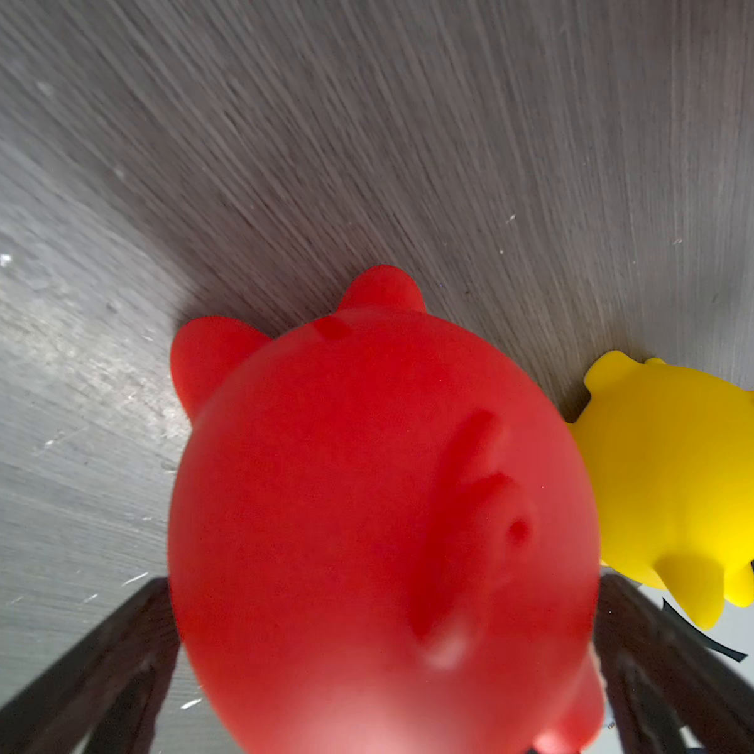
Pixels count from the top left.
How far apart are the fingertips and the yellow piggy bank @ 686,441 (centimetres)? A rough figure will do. 18
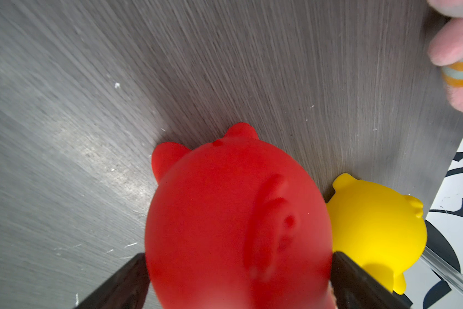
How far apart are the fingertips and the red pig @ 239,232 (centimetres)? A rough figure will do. 3
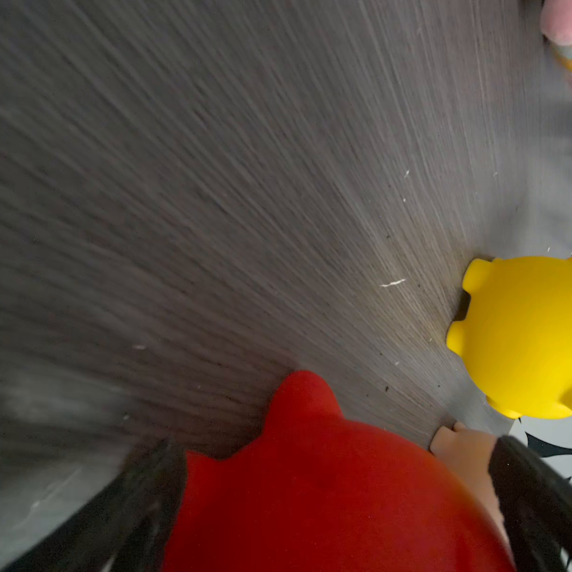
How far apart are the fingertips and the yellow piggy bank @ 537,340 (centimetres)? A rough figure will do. 17
